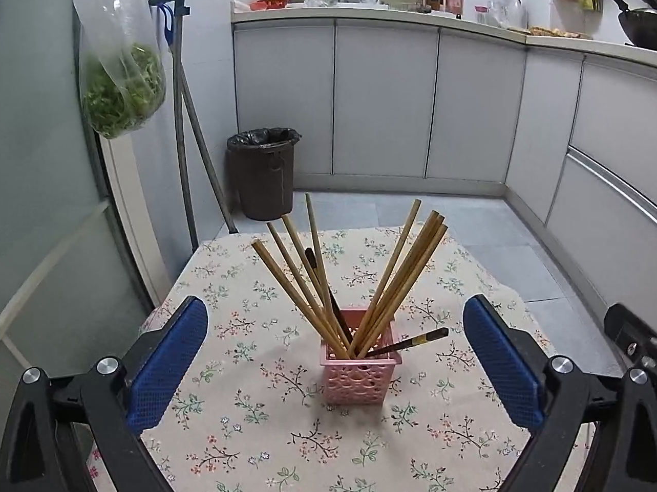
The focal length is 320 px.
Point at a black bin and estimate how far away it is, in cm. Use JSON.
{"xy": [261, 155], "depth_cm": 104.3}
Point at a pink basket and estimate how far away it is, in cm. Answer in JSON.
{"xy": [350, 382], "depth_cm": 29.3}
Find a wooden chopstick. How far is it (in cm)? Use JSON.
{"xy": [426, 255], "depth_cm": 30.8}
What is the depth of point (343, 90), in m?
1.17
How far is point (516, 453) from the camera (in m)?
0.23
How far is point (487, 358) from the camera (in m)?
0.09
